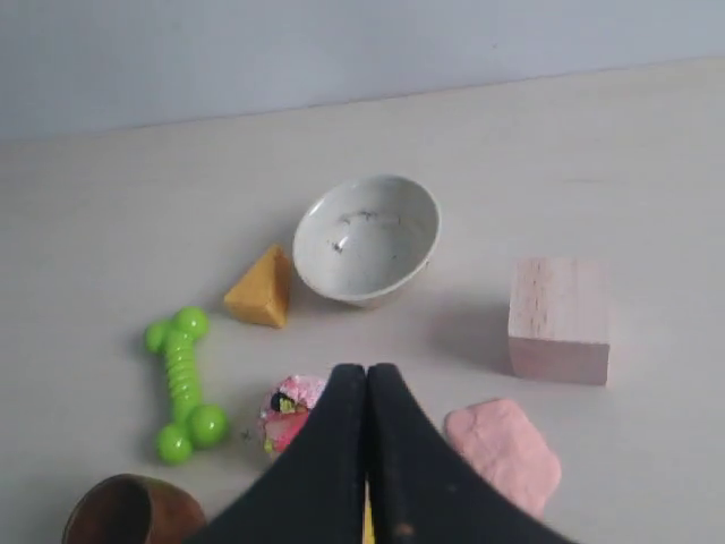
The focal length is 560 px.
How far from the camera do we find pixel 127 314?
56.2cm

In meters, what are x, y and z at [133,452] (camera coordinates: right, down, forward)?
(-0.188, 0.168, 0.467)

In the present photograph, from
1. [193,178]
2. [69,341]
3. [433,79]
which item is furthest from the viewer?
[193,178]

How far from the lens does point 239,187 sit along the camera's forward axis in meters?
0.625

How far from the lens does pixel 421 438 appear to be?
8.7 centimetres

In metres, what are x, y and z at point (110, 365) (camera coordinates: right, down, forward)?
(-0.235, 0.108, 0.529)

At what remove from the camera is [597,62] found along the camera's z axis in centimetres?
55.6

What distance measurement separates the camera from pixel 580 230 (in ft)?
1.517

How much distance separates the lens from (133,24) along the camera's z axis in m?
0.627

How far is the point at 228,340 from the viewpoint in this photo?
0.504m

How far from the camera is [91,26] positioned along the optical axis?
641 mm

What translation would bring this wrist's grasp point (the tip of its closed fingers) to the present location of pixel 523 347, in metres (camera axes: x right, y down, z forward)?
(0.106, 0.030, 0.249)

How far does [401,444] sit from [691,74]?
0.565 meters

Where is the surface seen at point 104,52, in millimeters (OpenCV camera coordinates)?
(-304, -235, 670)

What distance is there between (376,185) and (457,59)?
7.27 inches

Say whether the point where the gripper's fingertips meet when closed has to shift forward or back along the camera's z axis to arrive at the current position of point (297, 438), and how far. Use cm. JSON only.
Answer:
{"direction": "back", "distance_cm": 3.4}

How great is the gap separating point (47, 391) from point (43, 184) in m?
0.333

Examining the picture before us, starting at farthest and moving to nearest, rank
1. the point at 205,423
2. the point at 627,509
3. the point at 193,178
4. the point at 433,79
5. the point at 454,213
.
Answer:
the point at 193,178 > the point at 433,79 > the point at 454,213 > the point at 205,423 > the point at 627,509

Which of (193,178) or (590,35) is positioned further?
(193,178)

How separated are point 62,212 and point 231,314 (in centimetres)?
32.3

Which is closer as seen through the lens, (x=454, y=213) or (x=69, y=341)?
(x=454, y=213)

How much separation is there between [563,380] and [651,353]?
0.063m

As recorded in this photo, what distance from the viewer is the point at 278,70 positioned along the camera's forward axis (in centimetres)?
64.1

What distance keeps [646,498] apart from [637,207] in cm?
22.5

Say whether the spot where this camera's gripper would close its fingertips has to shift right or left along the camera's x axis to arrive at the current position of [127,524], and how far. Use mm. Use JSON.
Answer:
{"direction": "left", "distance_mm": 165}

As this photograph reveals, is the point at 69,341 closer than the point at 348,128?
Yes

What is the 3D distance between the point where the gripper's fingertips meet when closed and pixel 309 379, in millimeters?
304
